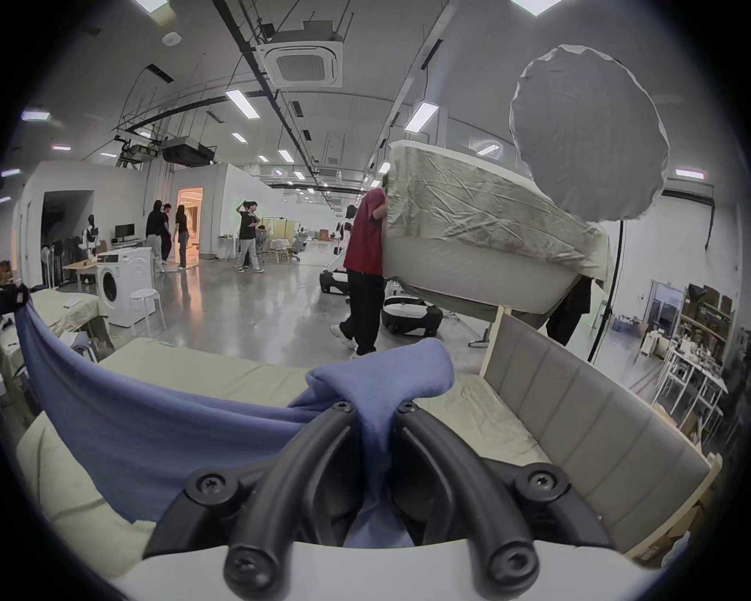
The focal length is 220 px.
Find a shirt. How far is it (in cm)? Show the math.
Location: (363, 249)
Edge pixels: (362, 272), (366, 194)
Size in pixels = sqrt((366 - 362)^2 + (272 - 194)^2) = 78 px
Real size: about 61.1 cm
Distance = focal length * real size / size in pixels = 220 * 61.1 / 78 = 172.3 cm
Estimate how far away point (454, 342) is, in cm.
260.6
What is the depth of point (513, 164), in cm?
611.9
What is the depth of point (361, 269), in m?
1.705
